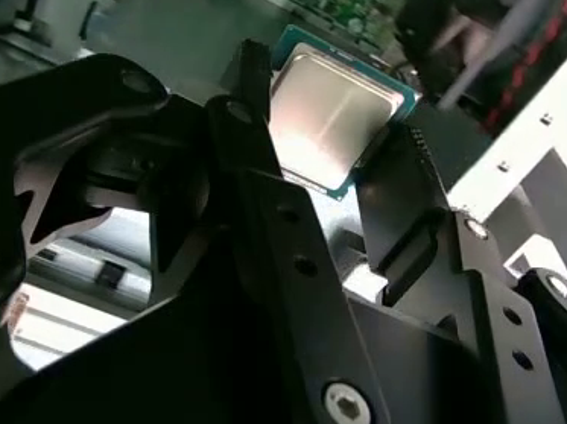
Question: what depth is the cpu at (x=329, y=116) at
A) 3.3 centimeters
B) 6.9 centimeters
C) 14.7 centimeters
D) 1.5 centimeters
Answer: C

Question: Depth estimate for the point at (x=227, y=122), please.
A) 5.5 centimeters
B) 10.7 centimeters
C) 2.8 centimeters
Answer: B

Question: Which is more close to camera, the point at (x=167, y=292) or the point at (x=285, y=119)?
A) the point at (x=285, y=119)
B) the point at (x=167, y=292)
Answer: B

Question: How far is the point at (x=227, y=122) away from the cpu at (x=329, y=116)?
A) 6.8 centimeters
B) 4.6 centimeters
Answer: B

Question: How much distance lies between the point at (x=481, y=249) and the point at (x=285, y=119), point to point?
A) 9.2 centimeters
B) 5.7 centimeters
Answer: B

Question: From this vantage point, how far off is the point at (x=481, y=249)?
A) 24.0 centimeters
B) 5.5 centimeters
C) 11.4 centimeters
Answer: C

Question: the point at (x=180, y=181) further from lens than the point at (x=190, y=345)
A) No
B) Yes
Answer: B

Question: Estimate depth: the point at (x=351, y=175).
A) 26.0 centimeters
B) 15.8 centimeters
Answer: B

